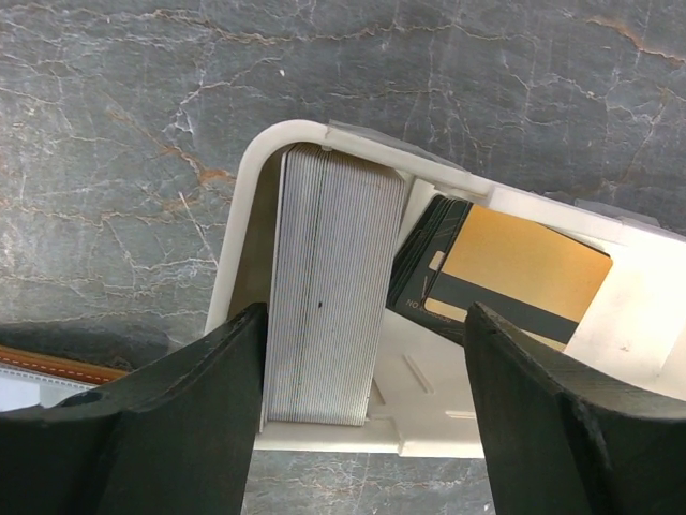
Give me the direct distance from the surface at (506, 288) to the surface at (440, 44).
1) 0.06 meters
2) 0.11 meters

2

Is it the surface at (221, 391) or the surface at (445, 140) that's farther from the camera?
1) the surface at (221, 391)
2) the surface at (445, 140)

2

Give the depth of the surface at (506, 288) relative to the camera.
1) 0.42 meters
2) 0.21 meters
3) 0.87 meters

2

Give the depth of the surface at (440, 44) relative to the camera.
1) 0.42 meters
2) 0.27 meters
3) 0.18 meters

3

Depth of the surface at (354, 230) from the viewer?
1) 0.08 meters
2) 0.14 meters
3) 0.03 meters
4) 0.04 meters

2

